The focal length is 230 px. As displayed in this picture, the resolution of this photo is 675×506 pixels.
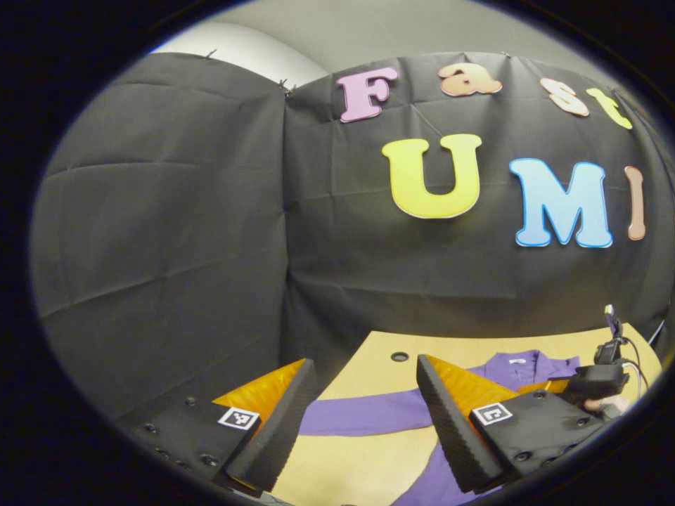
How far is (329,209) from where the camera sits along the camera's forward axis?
1020 mm

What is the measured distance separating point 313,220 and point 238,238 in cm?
37.2

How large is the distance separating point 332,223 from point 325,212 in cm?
6.9

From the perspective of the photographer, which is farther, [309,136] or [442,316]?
[309,136]

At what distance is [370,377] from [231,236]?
0.821 m

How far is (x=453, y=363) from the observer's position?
560mm

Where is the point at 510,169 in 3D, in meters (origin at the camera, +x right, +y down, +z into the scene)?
(0.604, -0.351, 0.579)

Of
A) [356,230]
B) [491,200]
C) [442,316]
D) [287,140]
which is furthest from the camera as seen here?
[287,140]

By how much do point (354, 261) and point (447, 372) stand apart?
847 millimetres

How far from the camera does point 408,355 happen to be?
0.669 metres

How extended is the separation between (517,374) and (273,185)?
138.4cm

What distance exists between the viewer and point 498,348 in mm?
558

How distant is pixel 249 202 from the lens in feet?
3.263

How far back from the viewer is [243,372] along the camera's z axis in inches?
33.21

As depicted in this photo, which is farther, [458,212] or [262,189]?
[262,189]

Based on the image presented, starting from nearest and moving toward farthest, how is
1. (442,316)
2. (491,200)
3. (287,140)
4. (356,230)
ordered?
(491,200)
(442,316)
(356,230)
(287,140)

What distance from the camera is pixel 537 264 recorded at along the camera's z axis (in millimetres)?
555

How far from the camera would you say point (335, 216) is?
3.291 ft

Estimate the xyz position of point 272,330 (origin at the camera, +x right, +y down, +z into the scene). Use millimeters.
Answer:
(-338, 440, 1047)

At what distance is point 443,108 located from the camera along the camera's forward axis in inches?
26.95

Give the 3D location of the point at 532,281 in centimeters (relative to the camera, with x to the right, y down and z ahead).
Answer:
(68.4, 11.1, 56.9)

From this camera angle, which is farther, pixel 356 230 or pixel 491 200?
pixel 356 230

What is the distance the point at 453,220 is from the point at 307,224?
67.5cm
